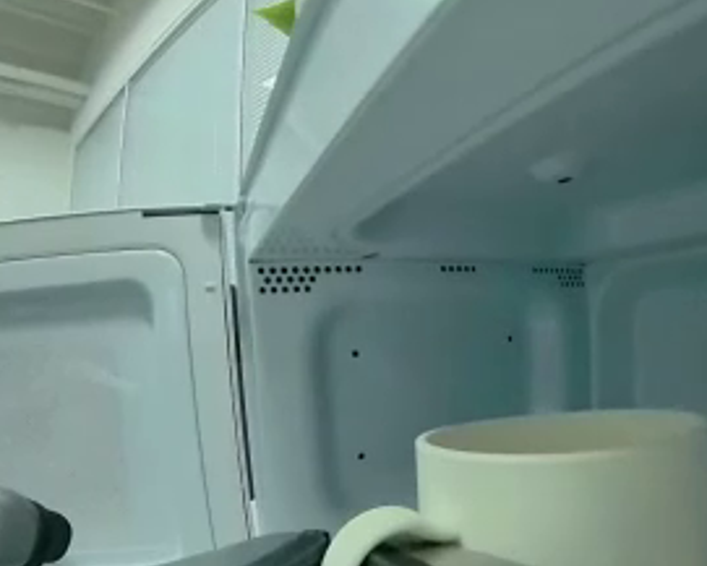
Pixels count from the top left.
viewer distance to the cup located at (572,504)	7.2 cm
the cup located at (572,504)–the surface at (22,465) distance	25.4 cm
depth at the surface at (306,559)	8.4 cm
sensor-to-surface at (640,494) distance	6.8 cm
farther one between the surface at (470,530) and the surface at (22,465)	the surface at (22,465)
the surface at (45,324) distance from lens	17.6 cm
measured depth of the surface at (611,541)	6.6 cm
